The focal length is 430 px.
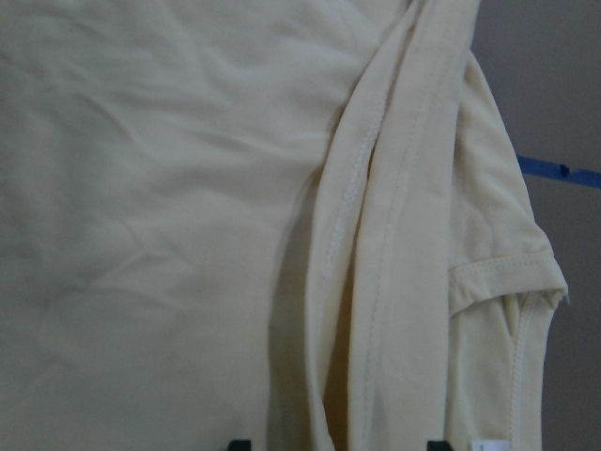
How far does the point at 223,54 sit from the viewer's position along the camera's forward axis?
0.663 ft

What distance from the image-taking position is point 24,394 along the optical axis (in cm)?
14.8

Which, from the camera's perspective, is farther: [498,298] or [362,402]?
[498,298]

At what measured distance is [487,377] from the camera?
0.197 meters

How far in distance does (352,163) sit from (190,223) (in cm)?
7.7

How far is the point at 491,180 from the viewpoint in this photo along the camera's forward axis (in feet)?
0.714

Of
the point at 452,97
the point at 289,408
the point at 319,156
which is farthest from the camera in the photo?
the point at 452,97

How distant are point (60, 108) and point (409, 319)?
17.6cm

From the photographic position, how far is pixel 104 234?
0.171 m

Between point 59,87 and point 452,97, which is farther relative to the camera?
point 452,97

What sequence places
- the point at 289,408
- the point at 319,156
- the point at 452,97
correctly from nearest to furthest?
the point at 289,408 < the point at 319,156 < the point at 452,97

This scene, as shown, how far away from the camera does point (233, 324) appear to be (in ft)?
0.566

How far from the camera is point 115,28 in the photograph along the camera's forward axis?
199mm

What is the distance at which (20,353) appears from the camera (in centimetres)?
15.2

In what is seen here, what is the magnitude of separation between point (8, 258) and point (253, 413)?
0.353ft

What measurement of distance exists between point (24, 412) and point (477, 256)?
198mm

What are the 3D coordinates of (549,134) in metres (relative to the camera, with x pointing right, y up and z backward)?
(0.143, 0.051, -0.249)

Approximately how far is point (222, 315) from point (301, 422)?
0.170 ft

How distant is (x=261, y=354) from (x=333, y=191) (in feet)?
0.247

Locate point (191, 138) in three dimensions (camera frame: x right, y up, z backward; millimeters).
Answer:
(-48, 37, -188)

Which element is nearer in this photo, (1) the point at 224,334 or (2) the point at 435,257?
(1) the point at 224,334

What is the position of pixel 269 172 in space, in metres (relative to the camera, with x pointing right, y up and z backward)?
(-0.014, 0.023, -0.192)

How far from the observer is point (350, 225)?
196 mm
